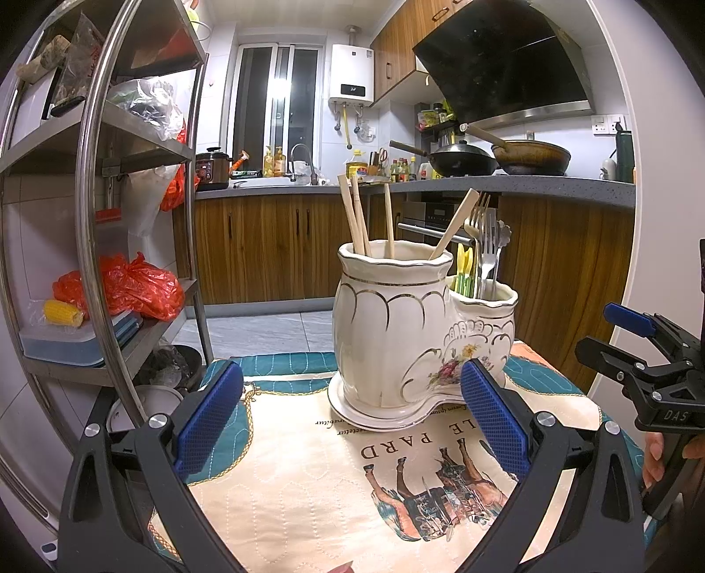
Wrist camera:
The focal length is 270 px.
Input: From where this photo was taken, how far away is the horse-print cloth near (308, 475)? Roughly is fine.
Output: Around 0.16 m
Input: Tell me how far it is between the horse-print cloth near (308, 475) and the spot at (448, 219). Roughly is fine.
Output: Around 0.86 m
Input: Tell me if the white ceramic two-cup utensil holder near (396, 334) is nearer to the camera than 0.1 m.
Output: No
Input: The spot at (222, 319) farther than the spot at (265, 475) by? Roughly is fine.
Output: Around 1.40 m
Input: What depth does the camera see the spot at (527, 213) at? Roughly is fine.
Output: Around 0.53 m
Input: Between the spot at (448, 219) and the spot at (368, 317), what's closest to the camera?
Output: The spot at (368, 317)
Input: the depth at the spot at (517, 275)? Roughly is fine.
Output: Around 0.58 m
